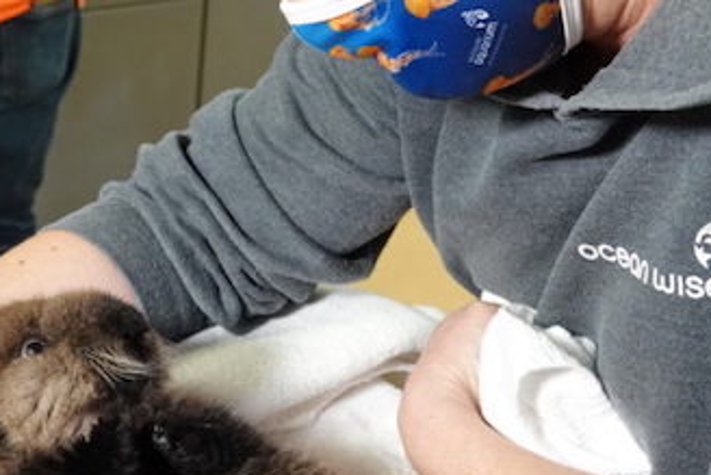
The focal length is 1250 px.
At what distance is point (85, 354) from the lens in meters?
1.05

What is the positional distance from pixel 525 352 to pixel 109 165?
2.07 meters

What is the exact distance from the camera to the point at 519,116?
107 centimetres

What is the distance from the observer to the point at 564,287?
1.08 m

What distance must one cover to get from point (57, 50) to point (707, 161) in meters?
1.58

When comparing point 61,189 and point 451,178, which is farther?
point 61,189

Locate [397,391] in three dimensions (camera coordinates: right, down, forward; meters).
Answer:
(0.04, 0.15, 1.27)

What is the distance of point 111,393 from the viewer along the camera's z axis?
1039mm

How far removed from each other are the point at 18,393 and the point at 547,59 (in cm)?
52

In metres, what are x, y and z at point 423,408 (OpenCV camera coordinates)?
(0.06, 0.15, 1.09)

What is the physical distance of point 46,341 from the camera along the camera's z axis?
1.07 metres

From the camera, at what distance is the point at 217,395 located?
115 cm

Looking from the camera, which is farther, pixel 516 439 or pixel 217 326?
pixel 217 326

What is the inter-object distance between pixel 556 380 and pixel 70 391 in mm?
412

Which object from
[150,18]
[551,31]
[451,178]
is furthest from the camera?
[150,18]

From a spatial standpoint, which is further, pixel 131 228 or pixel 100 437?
pixel 131 228

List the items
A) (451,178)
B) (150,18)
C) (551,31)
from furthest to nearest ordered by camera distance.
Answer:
(150,18)
(451,178)
(551,31)

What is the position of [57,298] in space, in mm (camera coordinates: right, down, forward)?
(-269, 55, 1113)

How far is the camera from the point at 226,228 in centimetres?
125

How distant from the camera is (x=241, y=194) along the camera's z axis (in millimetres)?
1255

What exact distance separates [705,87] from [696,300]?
0.20 m

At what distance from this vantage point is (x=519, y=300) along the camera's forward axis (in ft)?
3.84

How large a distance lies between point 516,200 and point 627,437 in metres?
0.22
